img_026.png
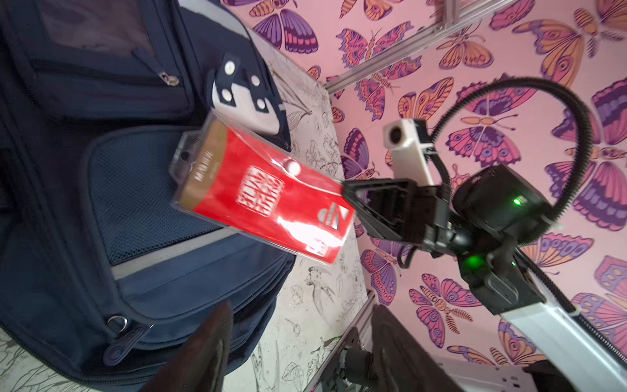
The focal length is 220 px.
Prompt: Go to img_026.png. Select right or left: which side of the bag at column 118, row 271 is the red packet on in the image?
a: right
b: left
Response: a

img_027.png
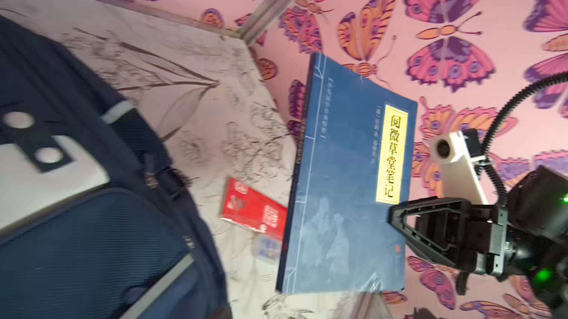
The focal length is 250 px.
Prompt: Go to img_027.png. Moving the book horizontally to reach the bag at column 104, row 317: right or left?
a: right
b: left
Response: b

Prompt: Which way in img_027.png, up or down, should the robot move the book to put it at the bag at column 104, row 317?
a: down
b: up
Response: a

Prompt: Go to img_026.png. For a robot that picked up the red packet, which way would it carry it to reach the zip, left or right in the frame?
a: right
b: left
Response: b

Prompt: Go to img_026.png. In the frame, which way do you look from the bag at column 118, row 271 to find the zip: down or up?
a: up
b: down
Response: a

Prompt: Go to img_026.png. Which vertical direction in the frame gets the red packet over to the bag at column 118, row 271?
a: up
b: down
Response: b

